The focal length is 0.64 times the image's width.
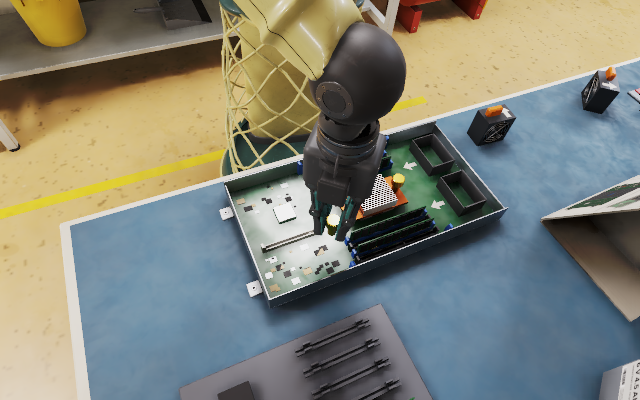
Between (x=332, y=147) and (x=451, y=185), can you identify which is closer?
(x=332, y=147)

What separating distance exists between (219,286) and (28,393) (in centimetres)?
110.6

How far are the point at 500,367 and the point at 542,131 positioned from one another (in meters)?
0.500

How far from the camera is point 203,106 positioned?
2040 mm

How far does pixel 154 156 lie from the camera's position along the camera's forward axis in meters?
1.836

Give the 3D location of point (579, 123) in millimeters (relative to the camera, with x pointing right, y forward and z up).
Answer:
(537, 852, 158)

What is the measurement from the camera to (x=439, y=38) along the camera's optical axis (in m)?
2.513

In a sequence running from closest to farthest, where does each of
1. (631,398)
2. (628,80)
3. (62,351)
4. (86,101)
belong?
1. (631,398)
2. (628,80)
3. (62,351)
4. (86,101)

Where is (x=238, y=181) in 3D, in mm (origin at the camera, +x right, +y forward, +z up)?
(-133, 672, 30)

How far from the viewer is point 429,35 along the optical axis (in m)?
2.525

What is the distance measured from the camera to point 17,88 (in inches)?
79.95

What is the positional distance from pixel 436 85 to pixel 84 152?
5.843 ft

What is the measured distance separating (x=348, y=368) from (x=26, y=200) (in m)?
1.674

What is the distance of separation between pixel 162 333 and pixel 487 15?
2.875 meters

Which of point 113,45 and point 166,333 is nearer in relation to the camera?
point 166,333

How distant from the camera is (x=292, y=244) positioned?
25.03 inches

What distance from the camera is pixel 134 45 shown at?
74.53 inches

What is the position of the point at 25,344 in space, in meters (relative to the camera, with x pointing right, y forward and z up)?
(-0.961, 1.345, -0.472)

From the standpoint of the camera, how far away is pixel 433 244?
25.84 inches

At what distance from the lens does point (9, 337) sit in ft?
4.444

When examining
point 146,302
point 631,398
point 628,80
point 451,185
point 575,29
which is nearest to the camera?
point 631,398

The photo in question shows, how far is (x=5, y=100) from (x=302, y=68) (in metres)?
2.244

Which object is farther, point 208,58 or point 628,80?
point 208,58
